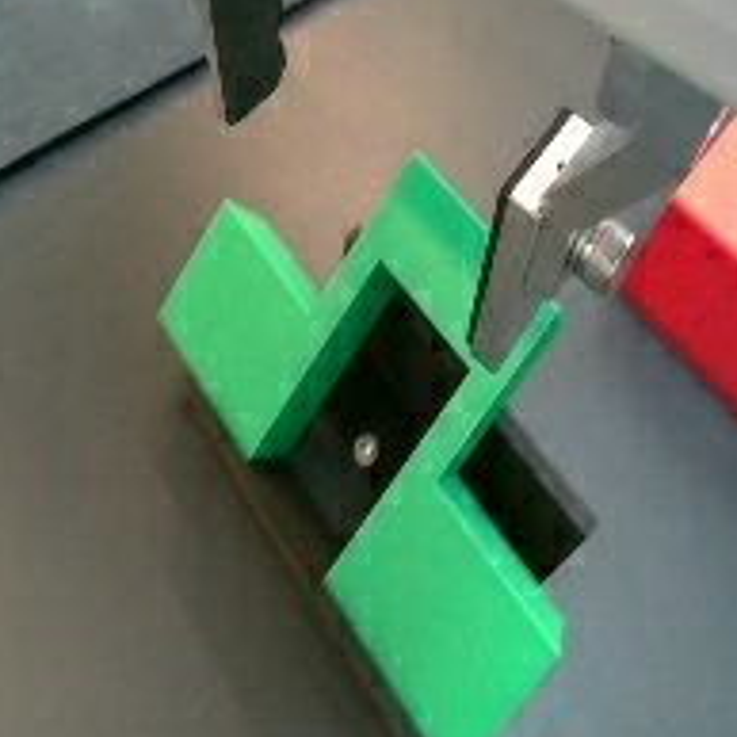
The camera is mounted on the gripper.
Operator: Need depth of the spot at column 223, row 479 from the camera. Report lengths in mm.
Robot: I'd say 241 mm.
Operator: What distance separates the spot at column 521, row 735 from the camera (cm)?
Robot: Around 22.4 cm.
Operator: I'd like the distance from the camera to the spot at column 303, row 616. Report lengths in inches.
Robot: Roughly 8.9 in.
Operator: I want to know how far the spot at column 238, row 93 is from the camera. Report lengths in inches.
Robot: Estimated at 6.5 in.
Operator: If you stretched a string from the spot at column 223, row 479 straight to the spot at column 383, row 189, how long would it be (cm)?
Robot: It comes to 14.5 cm.
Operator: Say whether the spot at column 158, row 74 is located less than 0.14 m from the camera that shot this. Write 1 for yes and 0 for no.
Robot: 0
